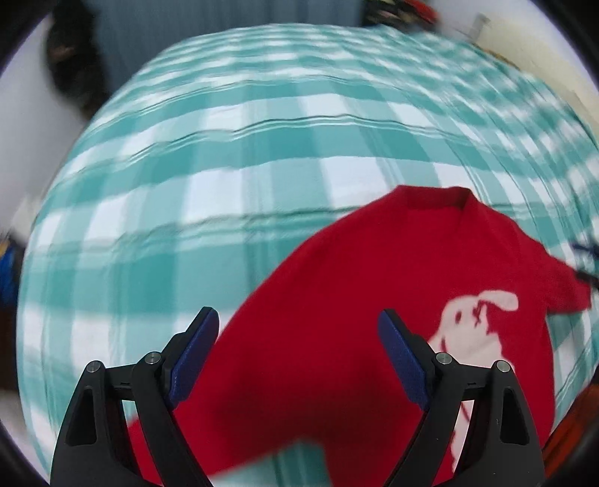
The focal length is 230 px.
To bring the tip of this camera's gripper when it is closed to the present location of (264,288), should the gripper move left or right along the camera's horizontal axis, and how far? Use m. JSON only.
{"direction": "left", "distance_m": 0.026}

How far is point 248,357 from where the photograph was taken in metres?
0.162

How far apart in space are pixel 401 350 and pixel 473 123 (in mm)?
577

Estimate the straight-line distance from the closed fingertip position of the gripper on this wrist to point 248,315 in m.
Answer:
0.064

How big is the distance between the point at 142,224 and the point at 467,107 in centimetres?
75.1

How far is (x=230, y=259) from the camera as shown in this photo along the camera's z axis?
205mm

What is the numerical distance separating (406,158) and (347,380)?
0.908 ft

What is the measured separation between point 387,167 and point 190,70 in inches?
22.79

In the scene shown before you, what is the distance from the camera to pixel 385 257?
0.671 feet

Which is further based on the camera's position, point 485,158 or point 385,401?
point 485,158

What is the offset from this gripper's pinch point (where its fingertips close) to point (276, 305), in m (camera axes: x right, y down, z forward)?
(-0.015, 0.012, 0.052)

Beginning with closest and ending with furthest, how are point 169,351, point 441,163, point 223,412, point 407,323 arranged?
point 169,351 → point 223,412 → point 407,323 → point 441,163

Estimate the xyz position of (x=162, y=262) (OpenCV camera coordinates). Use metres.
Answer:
(-0.133, 0.015, 0.204)

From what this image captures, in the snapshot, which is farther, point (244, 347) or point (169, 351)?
point (244, 347)

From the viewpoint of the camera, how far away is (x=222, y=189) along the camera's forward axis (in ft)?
0.792

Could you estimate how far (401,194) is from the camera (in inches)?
9.34

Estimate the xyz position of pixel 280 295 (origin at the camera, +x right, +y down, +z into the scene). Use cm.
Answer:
(-1.2, 3.9, 18.7)

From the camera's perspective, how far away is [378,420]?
5.52 inches

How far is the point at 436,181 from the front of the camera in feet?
0.843

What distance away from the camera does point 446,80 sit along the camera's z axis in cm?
48.0

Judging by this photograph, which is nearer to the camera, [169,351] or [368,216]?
[169,351]

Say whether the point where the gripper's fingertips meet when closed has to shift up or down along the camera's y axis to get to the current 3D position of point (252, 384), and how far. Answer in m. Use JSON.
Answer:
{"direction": "down", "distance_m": 0.072}

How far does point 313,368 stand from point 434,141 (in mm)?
373

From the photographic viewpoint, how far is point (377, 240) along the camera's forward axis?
211mm

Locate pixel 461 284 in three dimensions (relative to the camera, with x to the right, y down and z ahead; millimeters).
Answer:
(174, 38, 193)

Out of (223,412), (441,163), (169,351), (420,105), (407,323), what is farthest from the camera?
(420,105)

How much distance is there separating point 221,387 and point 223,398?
10 mm
